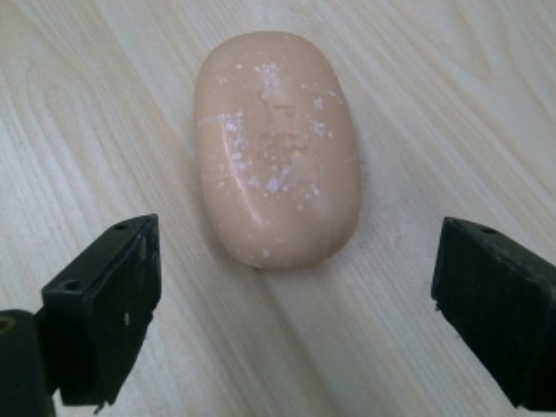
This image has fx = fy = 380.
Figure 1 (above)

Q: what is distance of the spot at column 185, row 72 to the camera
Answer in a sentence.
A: The distance from the camera to the spot at column 185, row 72 is 162 millimeters.
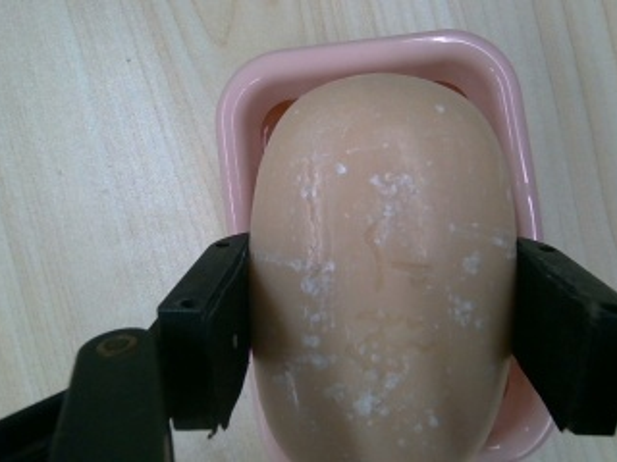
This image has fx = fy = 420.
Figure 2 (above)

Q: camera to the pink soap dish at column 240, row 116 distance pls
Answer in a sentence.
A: The camera's distance to the pink soap dish at column 240, row 116 comes out to 116 millimeters.
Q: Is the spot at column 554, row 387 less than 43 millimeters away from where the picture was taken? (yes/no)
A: No.
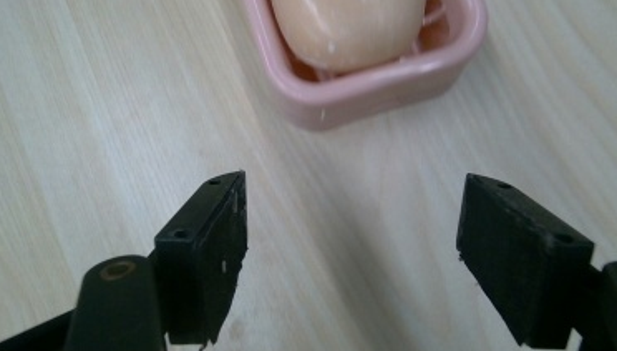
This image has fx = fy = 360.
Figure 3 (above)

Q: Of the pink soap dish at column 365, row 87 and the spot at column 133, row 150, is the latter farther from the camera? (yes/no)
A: Yes.
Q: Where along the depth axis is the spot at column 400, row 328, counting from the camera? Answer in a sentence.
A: The spot at column 400, row 328 sits 149 millimeters from the camera.
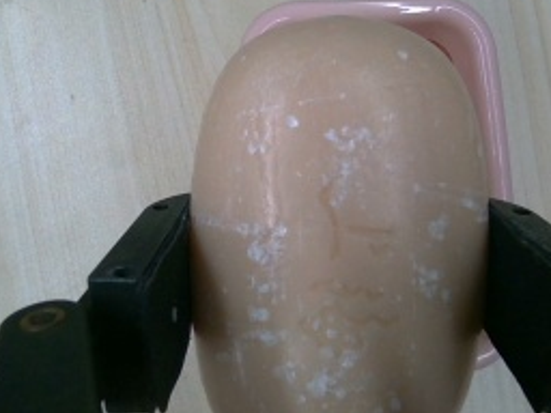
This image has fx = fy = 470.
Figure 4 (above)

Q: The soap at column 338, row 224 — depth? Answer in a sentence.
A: The z-distance from the camera to the soap at column 338, row 224 is 70 millimeters.
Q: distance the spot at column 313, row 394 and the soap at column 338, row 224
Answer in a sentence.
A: The straight-line distance between the spot at column 313, row 394 and the soap at column 338, row 224 is 26 millimeters.
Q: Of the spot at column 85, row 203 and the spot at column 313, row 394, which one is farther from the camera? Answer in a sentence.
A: Comparing the spot at column 313, row 394 with the spot at column 85, row 203, the object at greater depth is the spot at column 85, row 203.
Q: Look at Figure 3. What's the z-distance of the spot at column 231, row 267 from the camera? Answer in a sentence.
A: The spot at column 231, row 267 sits 84 millimeters from the camera.
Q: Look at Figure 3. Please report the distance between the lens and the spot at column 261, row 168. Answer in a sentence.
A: The estimated depth of the spot at column 261, row 168 from the camera is 159 millimeters.
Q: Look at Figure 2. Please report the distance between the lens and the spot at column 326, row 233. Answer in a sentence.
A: Measured from the camera, the spot at column 326, row 233 is 73 millimeters away.
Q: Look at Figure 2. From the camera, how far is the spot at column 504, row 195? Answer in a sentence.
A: From where the picture was taken, the spot at column 504, row 195 is about 80 millimeters away.
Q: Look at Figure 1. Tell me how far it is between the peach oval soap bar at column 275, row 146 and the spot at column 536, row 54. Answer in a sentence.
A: Going straight from the peach oval soap bar at column 275, row 146 to the spot at column 536, row 54 covers 136 millimeters.
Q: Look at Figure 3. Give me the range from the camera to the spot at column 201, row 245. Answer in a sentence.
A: The distance from the camera to the spot at column 201, row 245 is 68 millimeters.
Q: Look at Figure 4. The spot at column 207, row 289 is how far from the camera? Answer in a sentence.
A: Looking through the camera, the spot at column 207, row 289 is about 80 millimeters away.
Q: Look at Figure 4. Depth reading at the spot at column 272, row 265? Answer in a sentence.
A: The spot at column 272, row 265 is at a depth of 71 millimeters.
